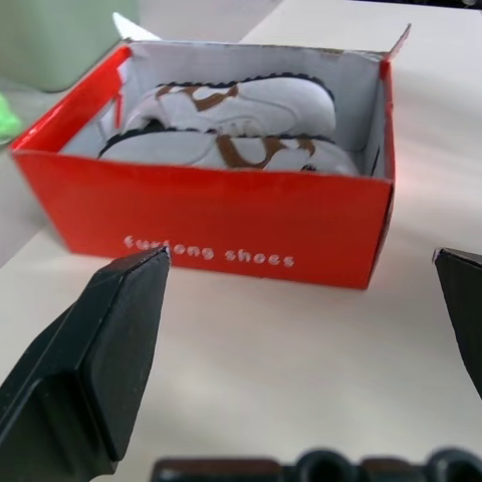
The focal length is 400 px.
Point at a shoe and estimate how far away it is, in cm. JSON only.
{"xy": [294, 105], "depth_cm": 27.1}
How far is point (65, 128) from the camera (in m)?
0.249
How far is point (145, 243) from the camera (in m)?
0.237
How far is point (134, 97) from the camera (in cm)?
31.0
